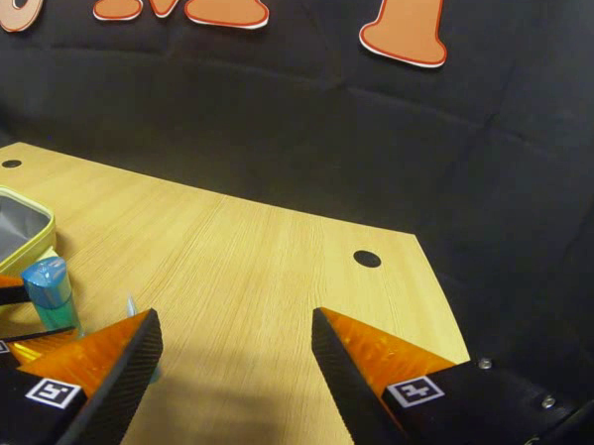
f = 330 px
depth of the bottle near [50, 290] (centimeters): 19.7
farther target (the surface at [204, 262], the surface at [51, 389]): surface at [204, 262]
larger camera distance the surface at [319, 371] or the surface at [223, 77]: surface at [223, 77]
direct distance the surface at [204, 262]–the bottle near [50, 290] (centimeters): 28.3
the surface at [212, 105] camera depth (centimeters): 53.6
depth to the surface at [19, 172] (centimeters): 51.9
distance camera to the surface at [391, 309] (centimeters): 47.3
